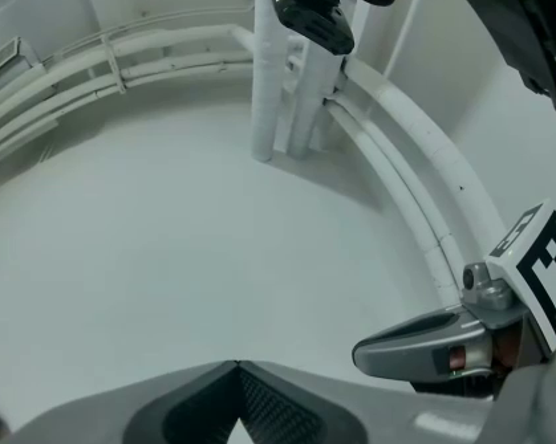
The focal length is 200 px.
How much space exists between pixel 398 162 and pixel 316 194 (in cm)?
43.4

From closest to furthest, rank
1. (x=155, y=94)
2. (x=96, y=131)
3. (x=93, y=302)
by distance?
(x=93, y=302) → (x=96, y=131) → (x=155, y=94)

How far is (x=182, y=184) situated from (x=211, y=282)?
1.701ft

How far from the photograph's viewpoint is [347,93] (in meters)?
0.810

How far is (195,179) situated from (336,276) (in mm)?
783

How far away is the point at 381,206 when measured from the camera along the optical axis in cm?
107.2

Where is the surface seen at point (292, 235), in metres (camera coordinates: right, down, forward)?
(0.063, 0.055, 0.860)

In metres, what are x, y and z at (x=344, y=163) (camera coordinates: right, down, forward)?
(0.392, -0.346, 1.198)

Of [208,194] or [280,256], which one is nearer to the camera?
[280,256]

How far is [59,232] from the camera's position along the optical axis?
25.24 inches

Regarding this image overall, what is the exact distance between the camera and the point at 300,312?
69.0 centimetres

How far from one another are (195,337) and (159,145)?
107.8 centimetres

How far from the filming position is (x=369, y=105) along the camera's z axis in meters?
0.879

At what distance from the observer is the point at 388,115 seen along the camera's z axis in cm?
87.5

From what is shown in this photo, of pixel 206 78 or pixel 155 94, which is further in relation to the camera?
pixel 206 78

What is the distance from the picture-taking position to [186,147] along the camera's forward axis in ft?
3.463

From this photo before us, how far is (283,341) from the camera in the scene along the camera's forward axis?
2.034 ft

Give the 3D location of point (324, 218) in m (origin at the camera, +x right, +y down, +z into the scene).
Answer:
(0.214, -0.021, 0.944)

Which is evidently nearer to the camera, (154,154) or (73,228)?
(73,228)

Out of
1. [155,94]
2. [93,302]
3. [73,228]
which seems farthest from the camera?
[155,94]

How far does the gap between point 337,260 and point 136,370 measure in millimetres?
891

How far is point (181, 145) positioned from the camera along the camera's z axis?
41.91 inches

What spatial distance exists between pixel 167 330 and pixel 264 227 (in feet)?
1.842
